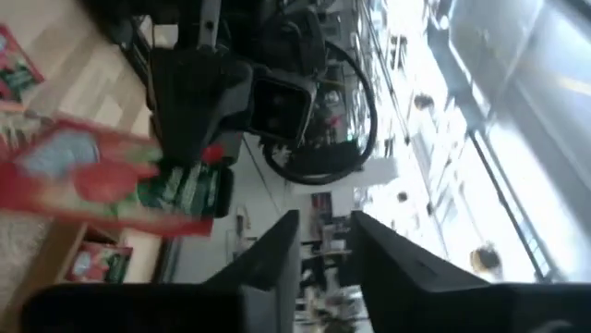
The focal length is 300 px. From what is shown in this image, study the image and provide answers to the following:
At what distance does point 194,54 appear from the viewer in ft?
0.583

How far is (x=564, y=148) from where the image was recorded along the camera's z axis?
250.0 cm

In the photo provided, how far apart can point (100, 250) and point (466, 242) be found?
3.979 m

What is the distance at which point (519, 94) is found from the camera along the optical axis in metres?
2.910

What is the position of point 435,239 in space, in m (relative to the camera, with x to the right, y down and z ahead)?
(1.883, 0.964, 4.036)

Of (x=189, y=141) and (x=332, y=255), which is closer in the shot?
(x=189, y=141)

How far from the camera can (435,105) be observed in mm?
3967

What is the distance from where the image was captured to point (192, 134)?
0.488 ft

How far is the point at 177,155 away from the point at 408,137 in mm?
4469

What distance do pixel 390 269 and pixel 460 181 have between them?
4.111 metres

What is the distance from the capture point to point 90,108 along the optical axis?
0.501m

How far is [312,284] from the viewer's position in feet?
10.461

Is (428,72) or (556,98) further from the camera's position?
(428,72)

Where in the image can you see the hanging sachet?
[121,186]

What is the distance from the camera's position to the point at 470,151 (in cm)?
350.5

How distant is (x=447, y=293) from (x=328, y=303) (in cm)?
330.3

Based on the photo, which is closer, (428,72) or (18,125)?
(18,125)

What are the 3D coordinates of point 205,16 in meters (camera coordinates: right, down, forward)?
(-0.055, -0.092, 0.181)
